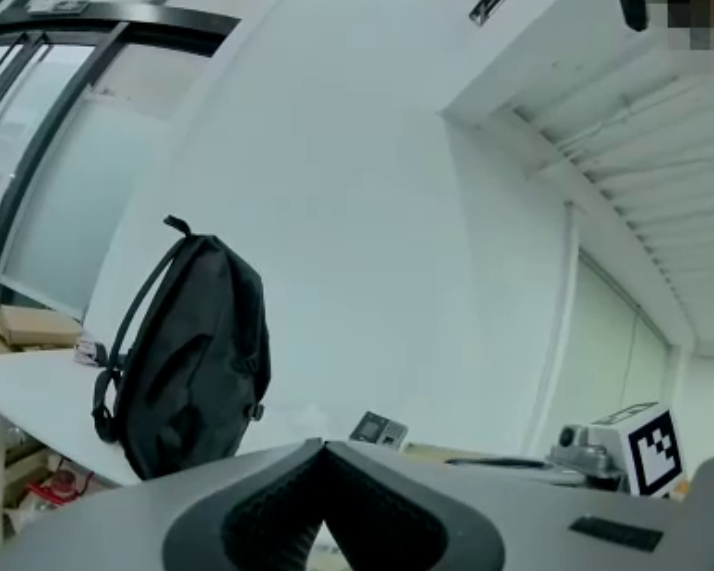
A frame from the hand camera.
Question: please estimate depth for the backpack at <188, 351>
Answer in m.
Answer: 0.383

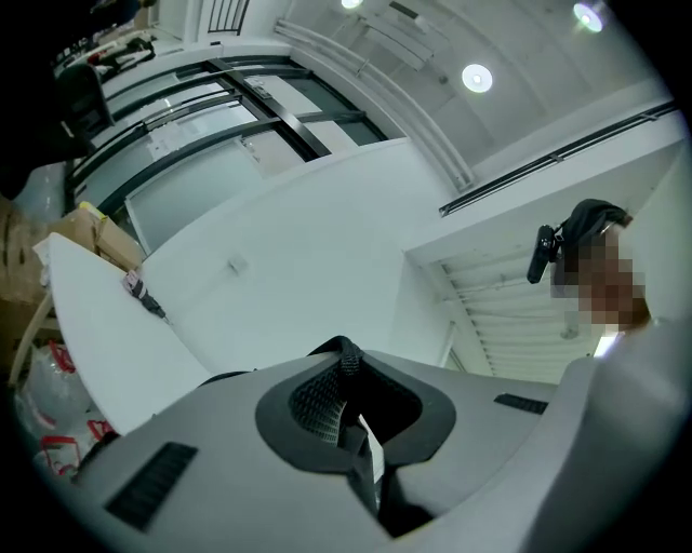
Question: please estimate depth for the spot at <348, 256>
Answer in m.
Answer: 1.281

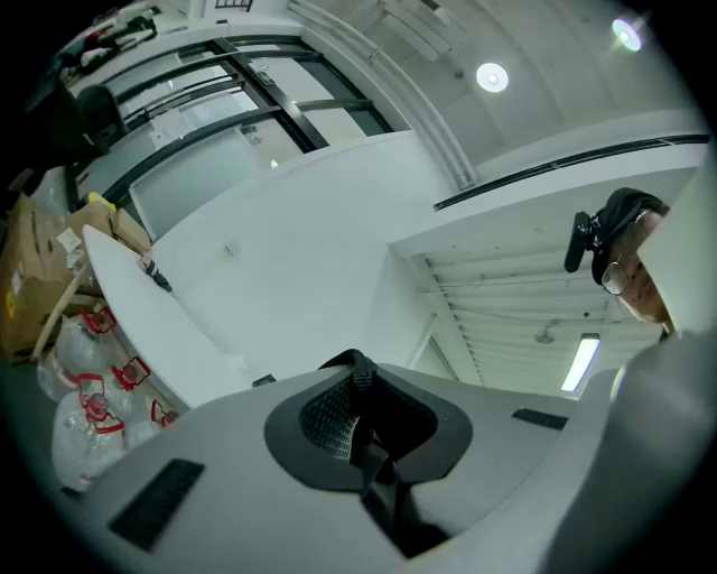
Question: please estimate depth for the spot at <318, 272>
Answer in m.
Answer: 1.370

